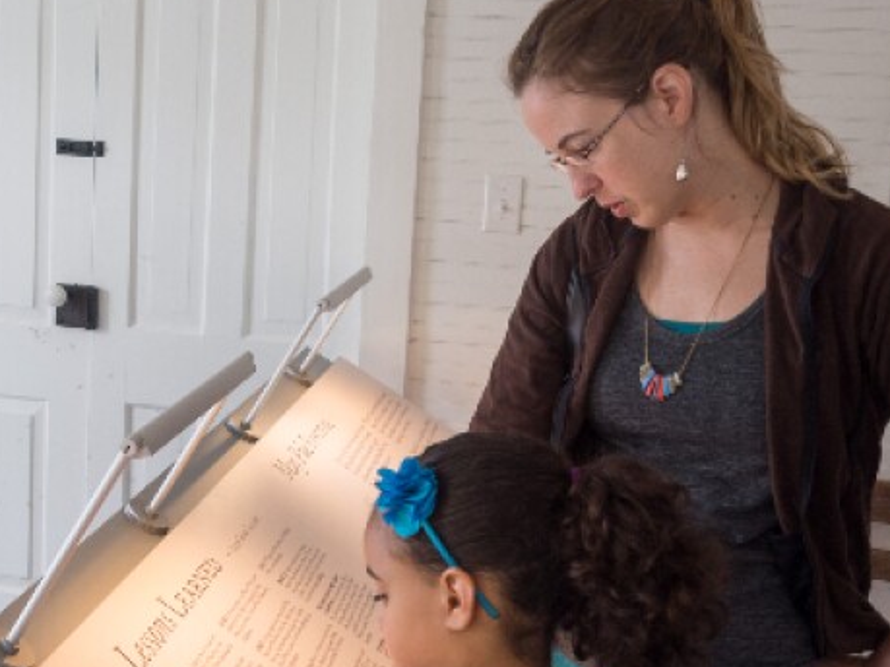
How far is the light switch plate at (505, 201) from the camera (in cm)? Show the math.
Edge pixels: (502, 175), (502, 234)
Real size ≈ 13.2 cm
Size in the image = 234 − 175 = 59 px
Focal length ≈ 1750 px
Distance = focal length × real size ÷ size in the image = 1750 × 13.2 ÷ 59 = 391.5 cm
